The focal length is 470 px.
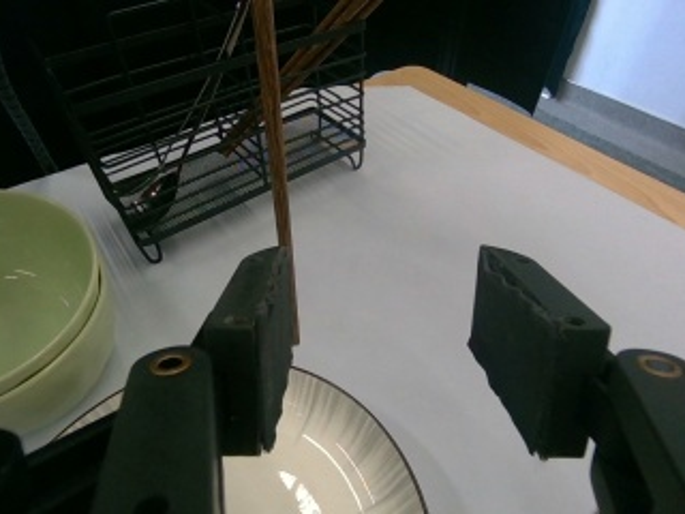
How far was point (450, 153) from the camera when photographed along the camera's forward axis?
1.438 feet

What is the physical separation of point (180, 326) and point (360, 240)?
0.467ft

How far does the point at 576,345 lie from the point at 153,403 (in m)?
0.06

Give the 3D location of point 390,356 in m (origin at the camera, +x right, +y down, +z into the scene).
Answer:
(0.029, 0.060, 0.283)

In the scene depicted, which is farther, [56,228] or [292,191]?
[292,191]

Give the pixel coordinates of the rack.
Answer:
(215,118)

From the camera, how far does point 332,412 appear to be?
225 millimetres

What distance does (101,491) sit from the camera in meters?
0.05

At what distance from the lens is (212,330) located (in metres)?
0.07

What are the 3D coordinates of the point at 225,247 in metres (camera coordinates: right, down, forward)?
(-0.088, -0.007, 0.352)

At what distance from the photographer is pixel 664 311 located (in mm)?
304

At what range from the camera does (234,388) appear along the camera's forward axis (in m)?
0.08

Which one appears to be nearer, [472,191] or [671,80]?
[472,191]

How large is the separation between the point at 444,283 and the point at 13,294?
10.64 inches

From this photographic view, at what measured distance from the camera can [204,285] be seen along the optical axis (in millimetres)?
326

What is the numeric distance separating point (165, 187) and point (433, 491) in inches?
10.05

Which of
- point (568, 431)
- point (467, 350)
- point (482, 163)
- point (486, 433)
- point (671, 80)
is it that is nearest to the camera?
point (568, 431)

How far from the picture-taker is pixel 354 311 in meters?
0.31
